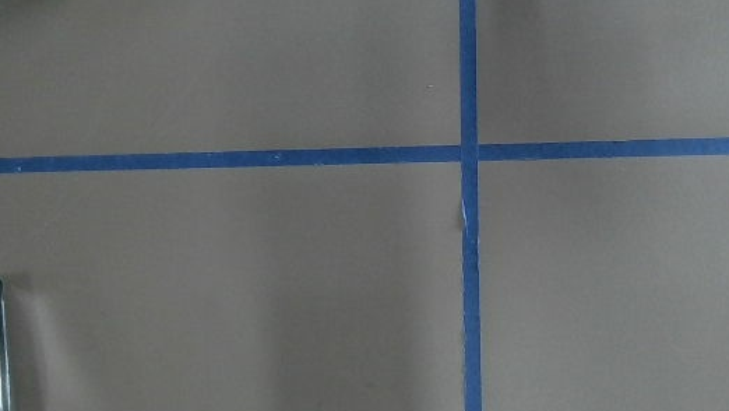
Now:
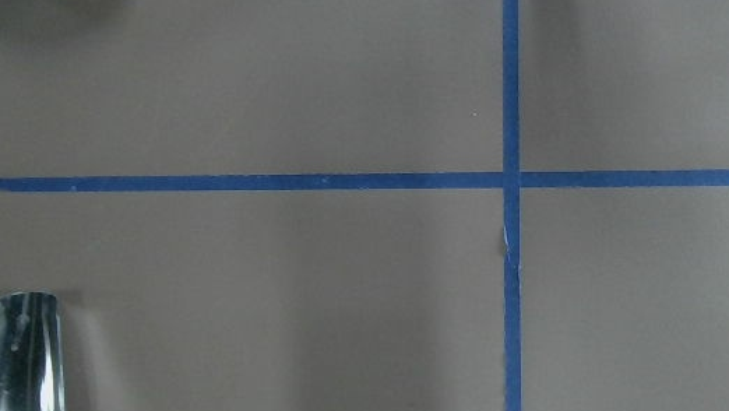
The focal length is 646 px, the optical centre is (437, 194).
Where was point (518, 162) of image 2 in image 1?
[476, 135]
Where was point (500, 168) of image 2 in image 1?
[457, 141]
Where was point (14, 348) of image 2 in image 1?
out of view
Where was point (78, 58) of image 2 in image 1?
[21, 33]
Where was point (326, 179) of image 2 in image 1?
[278, 155]
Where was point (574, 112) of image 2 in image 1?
[533, 82]
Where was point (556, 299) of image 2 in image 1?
[516, 275]
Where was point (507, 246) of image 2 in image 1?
[466, 221]
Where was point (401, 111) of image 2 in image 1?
[355, 83]
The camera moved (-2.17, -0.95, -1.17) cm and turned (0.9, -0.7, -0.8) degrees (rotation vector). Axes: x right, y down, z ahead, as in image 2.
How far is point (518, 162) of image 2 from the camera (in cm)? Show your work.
Same point in image 1: (476, 135)
Lens distortion: small
With the camera's turn undone = (476, 135) rotated by (-0.9, 0.7, 0.8) degrees = (485, 146)
Shift in x = 485 - 518 = -33 px
Pixels from centre = 485 - 437 = 48 px
Depth = (focal length × move right - pixels from centre × move ahead) / shift = (646 × (-2.17) - 48 × (-1.17)) / (-33) = (-1401.82 - (-56.16)) / (-33) = -1345.66 / (-33) = 40.8 cm
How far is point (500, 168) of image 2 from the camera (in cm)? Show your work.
Same point in image 1: (457, 141)
Lens distortion: small
With the camera's turn undone = (457, 141) rotated by (-0.9, 0.7, 0.8) degrees = (466, 152)
Shift in x = 466 - 500 = -34 px
Pixels from centre = 466 - 437 = 29 px
Depth = (focal length × move right - pixels from centre × move ahead) / shift = (646 × (-2.17) - 29 × (-1.17)) / (-34) = (-1401.82 - (-33.93)) / (-34) = -1367.89 / (-34) = 40.2 cm
